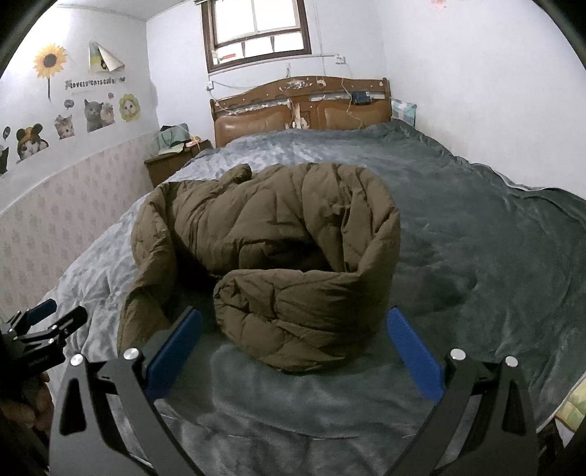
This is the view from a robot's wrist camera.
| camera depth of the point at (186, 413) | 20.9 cm |
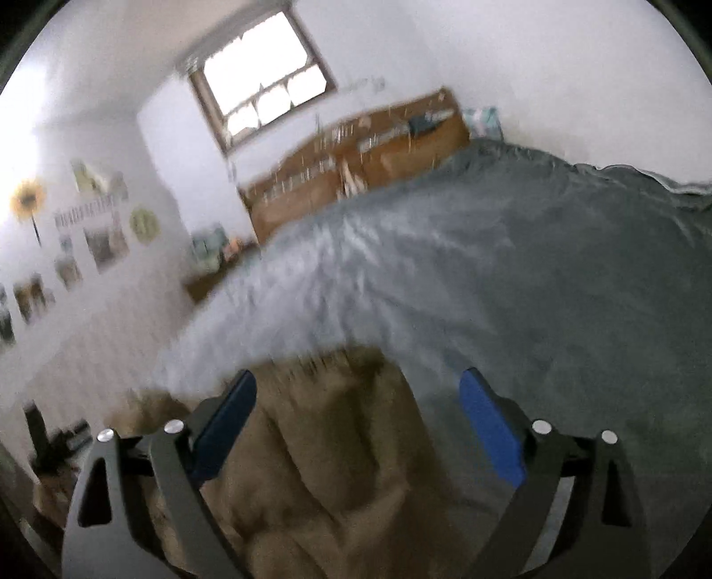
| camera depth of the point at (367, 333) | 48.2 cm |
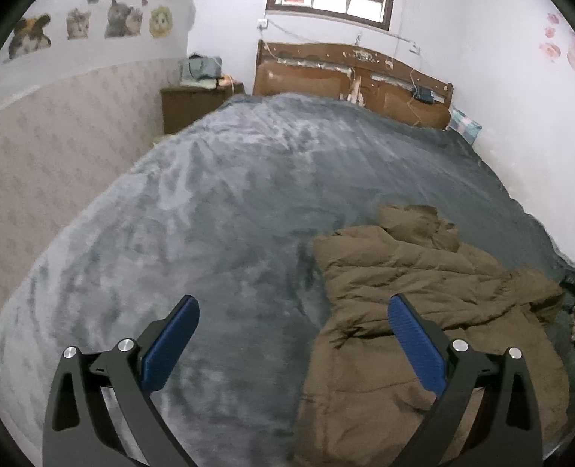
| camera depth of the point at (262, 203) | 49.5 cm |
